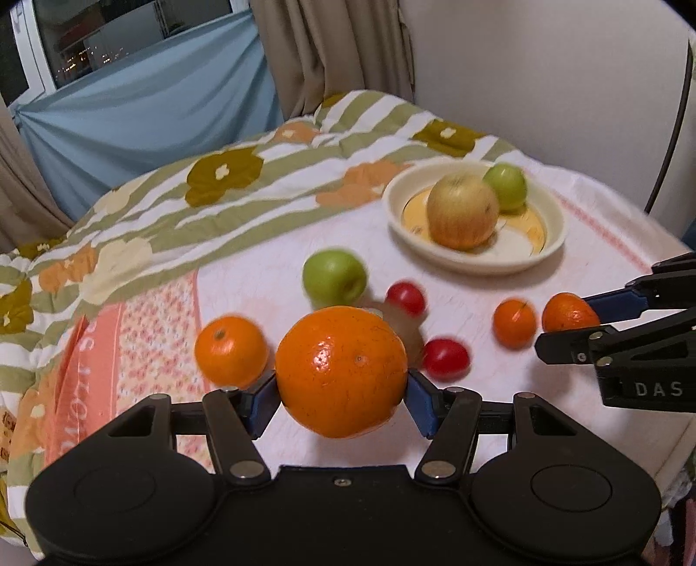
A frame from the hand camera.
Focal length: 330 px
- In the camera's frame, with x right, y down, z forward, what is the (x, y, z) position of the green apple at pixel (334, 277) in inches?
= (-0.2, -0.8, 9.9)
